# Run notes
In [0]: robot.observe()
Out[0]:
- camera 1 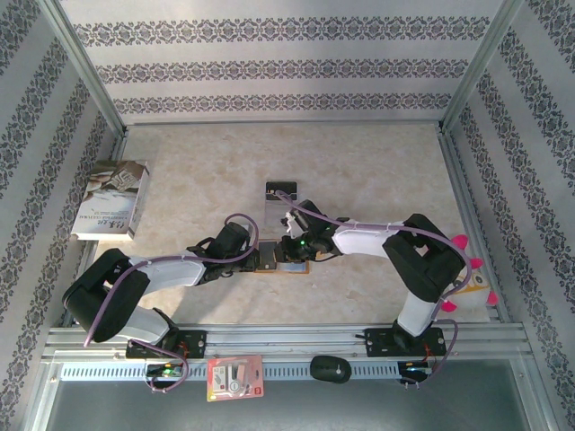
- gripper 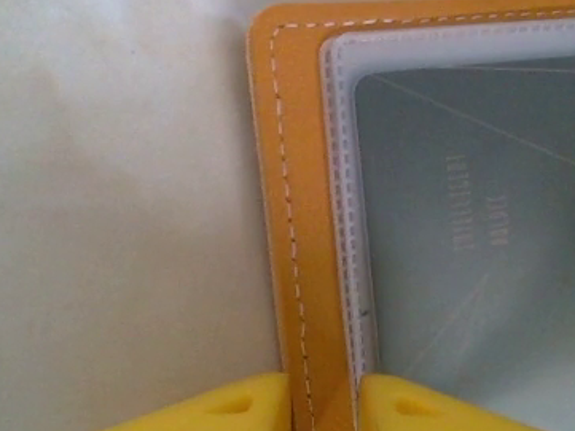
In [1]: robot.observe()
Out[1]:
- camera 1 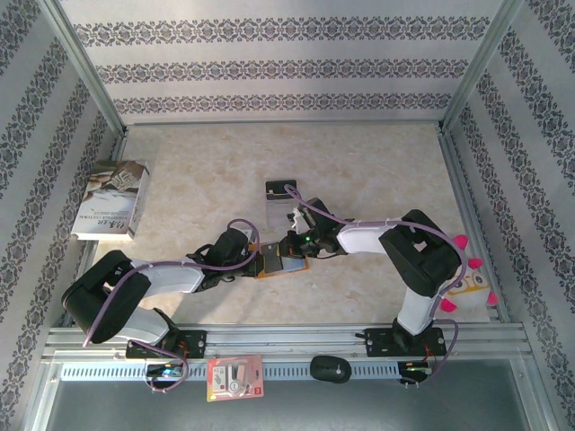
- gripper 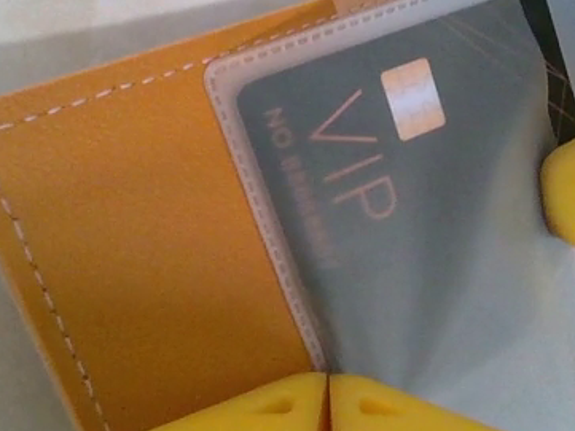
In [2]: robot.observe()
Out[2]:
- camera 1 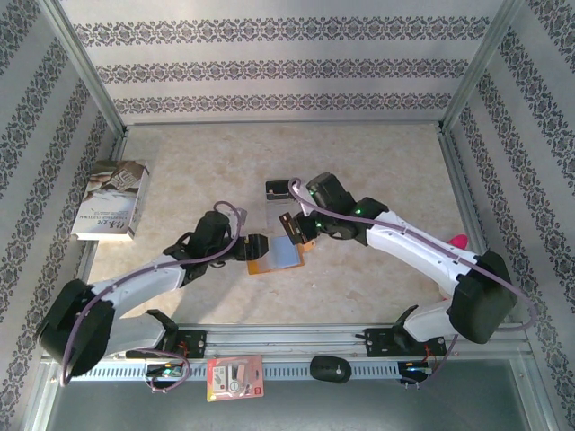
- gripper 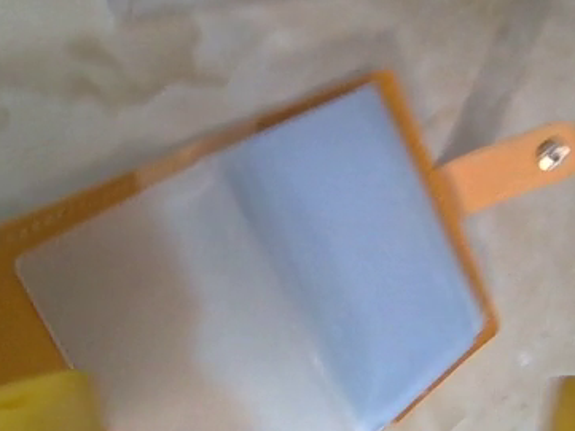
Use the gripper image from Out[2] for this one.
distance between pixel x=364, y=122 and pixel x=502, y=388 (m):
0.113
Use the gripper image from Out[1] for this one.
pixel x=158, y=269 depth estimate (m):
0.082
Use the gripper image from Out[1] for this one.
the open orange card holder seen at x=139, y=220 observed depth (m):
0.081
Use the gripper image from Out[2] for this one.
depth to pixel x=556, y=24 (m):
0.286
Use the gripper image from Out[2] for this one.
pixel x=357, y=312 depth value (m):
0.192
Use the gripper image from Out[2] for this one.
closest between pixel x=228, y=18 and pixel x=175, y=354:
pixel x=175, y=354
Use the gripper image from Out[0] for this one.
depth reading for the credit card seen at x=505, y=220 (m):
0.101
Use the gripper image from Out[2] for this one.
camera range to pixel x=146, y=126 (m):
0.173
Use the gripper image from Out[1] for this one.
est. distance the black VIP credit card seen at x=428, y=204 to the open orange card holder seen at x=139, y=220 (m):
0.044
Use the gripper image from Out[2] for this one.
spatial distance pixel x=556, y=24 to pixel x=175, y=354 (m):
0.236
